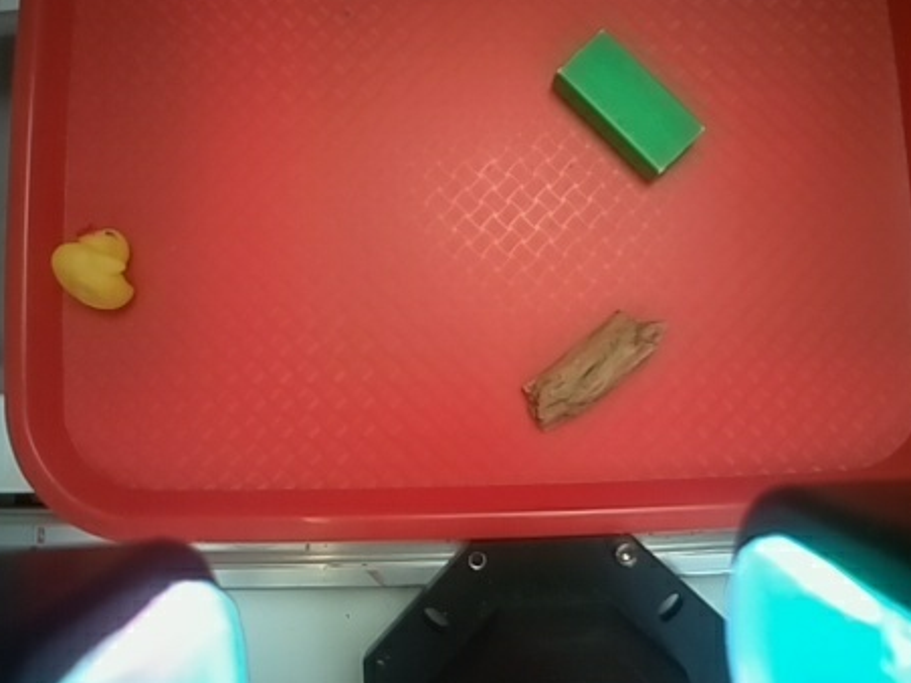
Measure the width of the yellow duck from the image. Spell it out.
=> Three centimetres
Please tell me the depth of the green block as seen from the camera. Spell it out.
=> Twenty-six centimetres
Please compute the straight-line distance between the yellow duck at (93, 269) and the green block at (627, 104). Spell it out.
=> Twenty-two centimetres
